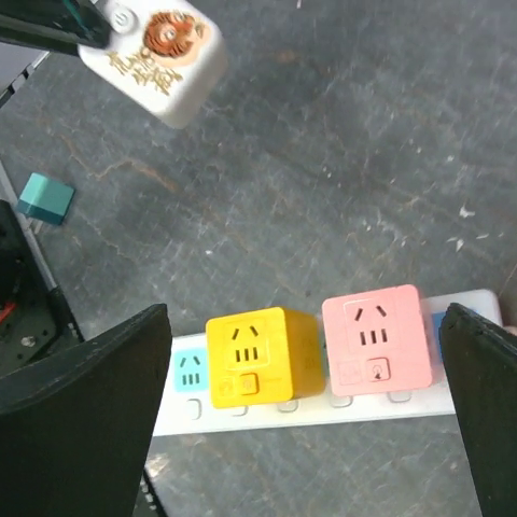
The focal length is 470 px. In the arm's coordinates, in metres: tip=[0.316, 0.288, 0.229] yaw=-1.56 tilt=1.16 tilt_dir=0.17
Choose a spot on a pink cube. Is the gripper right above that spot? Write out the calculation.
Pink cube: at (377, 339)
Going straight down, the gripper lands at: (384, 339)
Gap right in the picture ≈ -0.005 m
Gap up in the picture ≈ 0.000 m
Picture right, in the arm's axes = (cos(yaw), sin(yaw)) = (cos(-1.56), sin(-1.56)) = (0.011, -1.000)
Picture up, in the arm's axes = (-sin(yaw), cos(yaw)) = (1.000, 0.011)
Move = gap right × picture right + gap up × picture up = -0.005 × (0.011, -1.000) + 0.000 × (1.000, 0.011) = (0.000, 0.005) m
New position = tip + move = (0.316, 0.288) + (0.000, 0.005) = (0.316, 0.293) m
Length of the move = √(0.000² + 0.005²) = 0.005 m
Lined up (within 0.02 m)? 0.005 < 0.02, so yes
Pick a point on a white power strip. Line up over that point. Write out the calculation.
White power strip: at (186, 417)
Going straight down, the gripper lands at: (384, 339)
Gap right in the picture ≈ -0.174 m
Gap up in the picture ≈ -0.053 m
Picture right, in the arm's axes = (cos(yaw), sin(yaw)) = (cos(-1.56), sin(-1.56)) = (0.011, -1.000)
Picture up, in the arm's axes = (-sin(yaw), cos(yaw)) = (1.000, 0.011)
Move = gap right × picture right + gap up × picture up = -0.174 × (0.011, -1.000) + (-0.053) × (1.000, 0.011) = (-0.055, 0.173) m
New position = tip + move = (0.316, 0.288) + (-0.055, 0.173) = (0.261, 0.461) m
Length of the move = √((-0.055)² + 0.173²) = 0.182 m
Lined up before moving (within 0.02 m)? 0.182 ≥ 0.02, so no
